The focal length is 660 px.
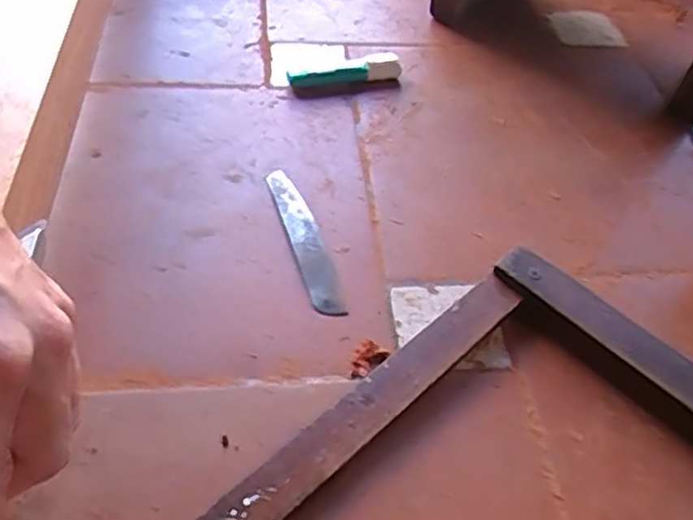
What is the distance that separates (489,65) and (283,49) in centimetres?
20.0

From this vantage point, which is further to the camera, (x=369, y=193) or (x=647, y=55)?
(x=647, y=55)

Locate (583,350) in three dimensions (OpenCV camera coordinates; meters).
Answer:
(0.149, 0.056, 0.411)

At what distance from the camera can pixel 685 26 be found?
77.2 centimetres

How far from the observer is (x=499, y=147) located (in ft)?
1.818

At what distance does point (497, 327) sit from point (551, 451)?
0.083 metres

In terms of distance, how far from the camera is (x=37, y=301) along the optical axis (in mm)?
237

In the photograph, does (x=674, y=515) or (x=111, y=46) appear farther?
(x=111, y=46)

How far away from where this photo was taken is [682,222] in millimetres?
516

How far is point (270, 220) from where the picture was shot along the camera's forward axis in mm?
478

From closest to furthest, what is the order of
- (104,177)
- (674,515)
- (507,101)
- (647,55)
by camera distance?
(674,515) < (104,177) < (507,101) < (647,55)

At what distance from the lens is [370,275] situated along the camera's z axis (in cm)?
45.5

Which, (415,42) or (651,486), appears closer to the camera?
(651,486)

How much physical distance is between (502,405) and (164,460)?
0.652ft

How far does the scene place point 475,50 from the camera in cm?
65.4

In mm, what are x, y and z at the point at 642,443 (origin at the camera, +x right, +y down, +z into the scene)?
(176, 109, 387)

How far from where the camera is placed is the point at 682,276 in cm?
48.4

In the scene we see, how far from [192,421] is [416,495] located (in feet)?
0.435

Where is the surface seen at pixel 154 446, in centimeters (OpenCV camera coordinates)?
(-10.6, 10.3, 36.4)

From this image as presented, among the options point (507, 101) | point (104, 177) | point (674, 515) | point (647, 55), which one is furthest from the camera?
point (647, 55)

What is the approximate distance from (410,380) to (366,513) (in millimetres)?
80

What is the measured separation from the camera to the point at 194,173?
50.7cm

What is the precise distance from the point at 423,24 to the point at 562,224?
288mm
